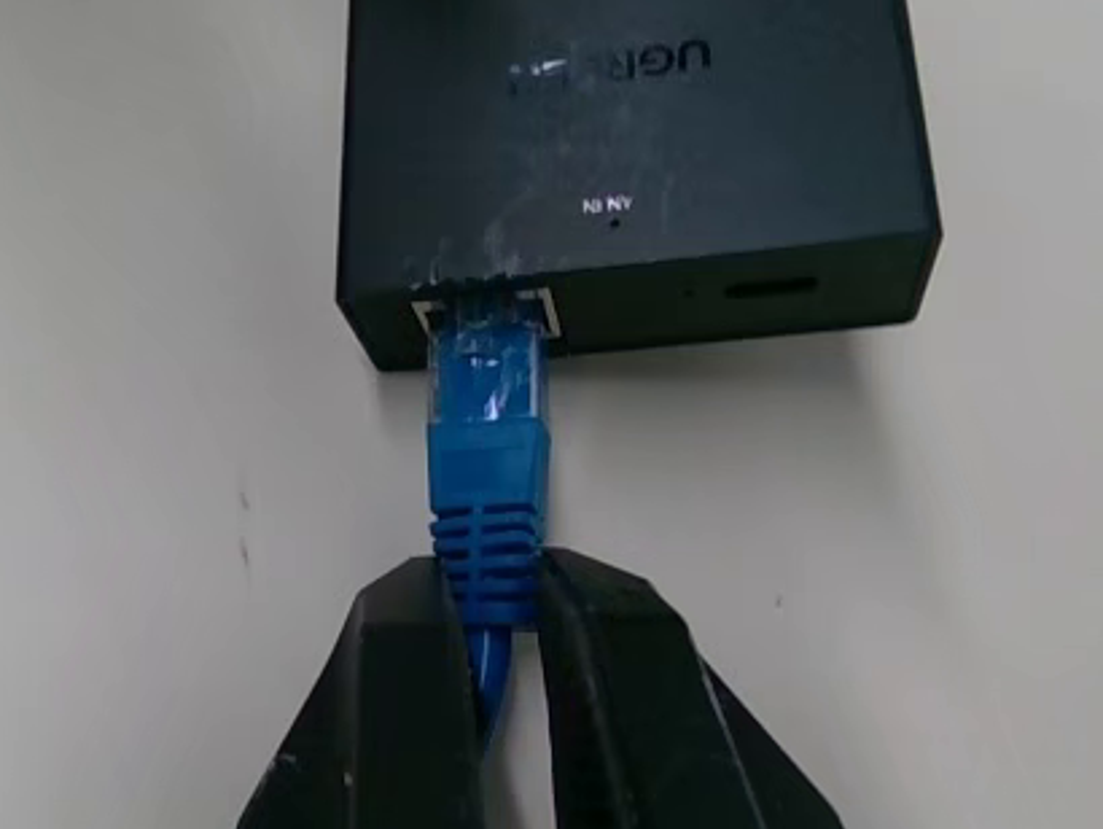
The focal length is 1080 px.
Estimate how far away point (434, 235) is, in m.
0.10
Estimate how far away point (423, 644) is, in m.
0.08
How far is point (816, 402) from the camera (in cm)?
10.8
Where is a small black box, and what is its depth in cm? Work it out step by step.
Position in the image: (638, 106)
Endpoints: (341, 161), (919, 78)
Apparent span = √((919 − 341)² + (161 − 78)²) = 584 px
True span ≈ 5.2 cm
Distance = focal length × true span / apparent span = 1080 × 5.2 / 584 = 9.6 cm
